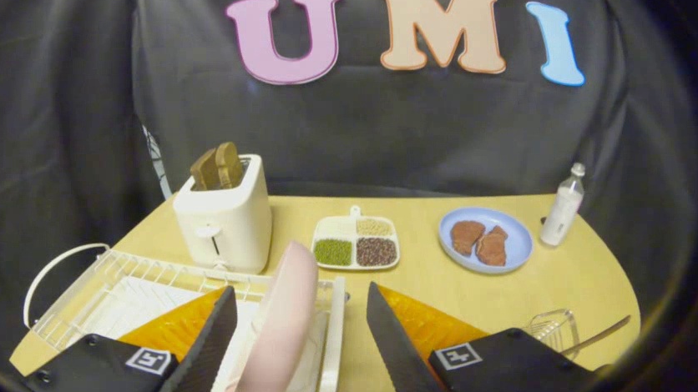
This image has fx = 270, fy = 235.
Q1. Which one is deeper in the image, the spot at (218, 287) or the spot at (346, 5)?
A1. spot at (346, 5)

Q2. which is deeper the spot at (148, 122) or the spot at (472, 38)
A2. spot at (148, 122)

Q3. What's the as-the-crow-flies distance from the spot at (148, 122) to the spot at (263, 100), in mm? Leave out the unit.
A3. 414

